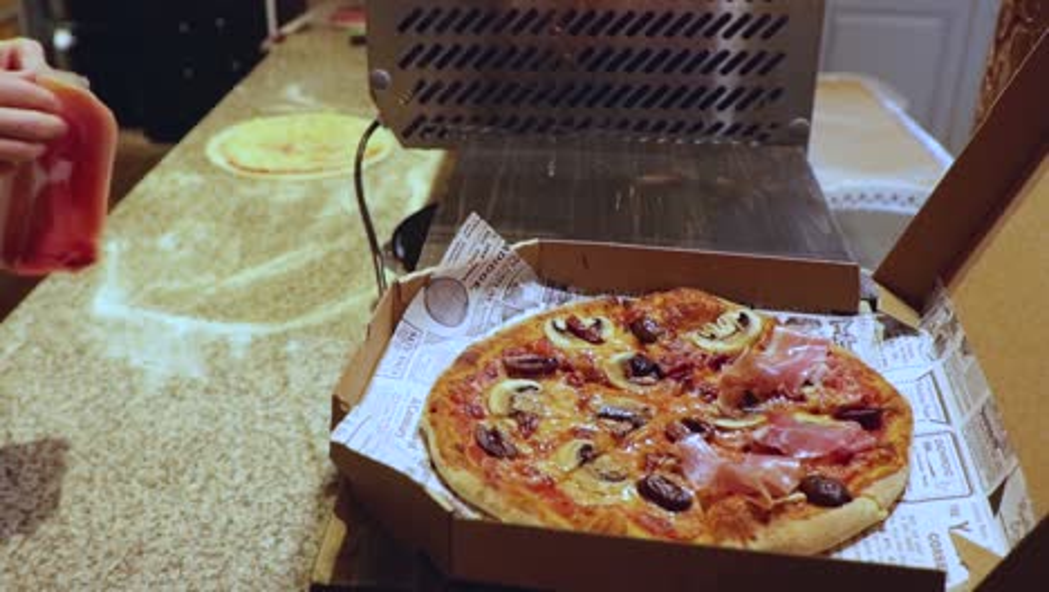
Distance of the pizza located at (x=669, y=424) from the lens?
1.110 m
the camera and the sliced mushroom located at (x=729, y=333) less than 1.7 m apart?
Yes
Which one is more distant from the lens: point (x=234, y=261) or point (x=108, y=501)?
Point (x=234, y=261)
So how far away from us is the pizza topping located at (x=812, y=436) in this picture?
1.084 m
I want to know how far point (x=790, y=234) is from the camera.
1.293 m
